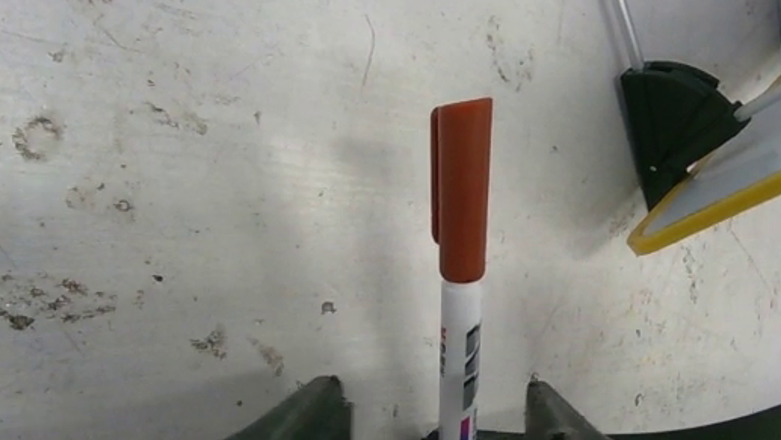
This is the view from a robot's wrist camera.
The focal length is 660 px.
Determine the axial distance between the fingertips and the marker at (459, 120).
1.4 inches
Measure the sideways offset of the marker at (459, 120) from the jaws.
right: 0.2 inches
